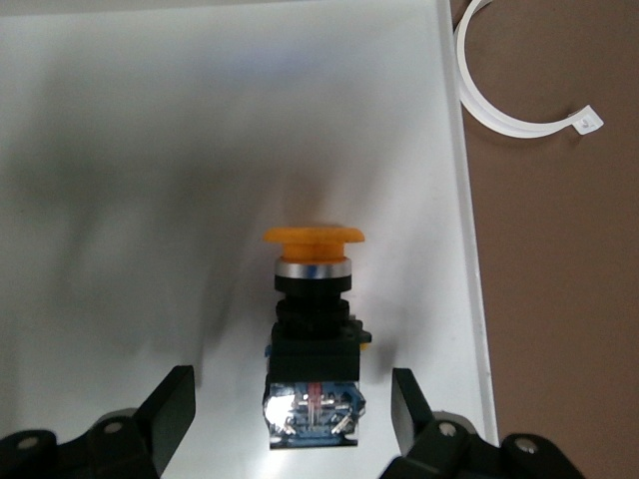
<question>12 cm — is the spot at pixel [280, 218] closer than that to the camera?</question>
<answer>no</answer>
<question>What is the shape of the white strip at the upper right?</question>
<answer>A curved arc</answer>
<question>Checking: how far is the push button near [313, 329] from my camera right now?</question>
<answer>13.3 cm</answer>
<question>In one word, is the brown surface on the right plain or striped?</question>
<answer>Plain</answer>
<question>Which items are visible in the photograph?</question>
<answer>A push button switch, a white tray, a curved white strip, a brown surface and two black gripper fingers are visible.</answer>
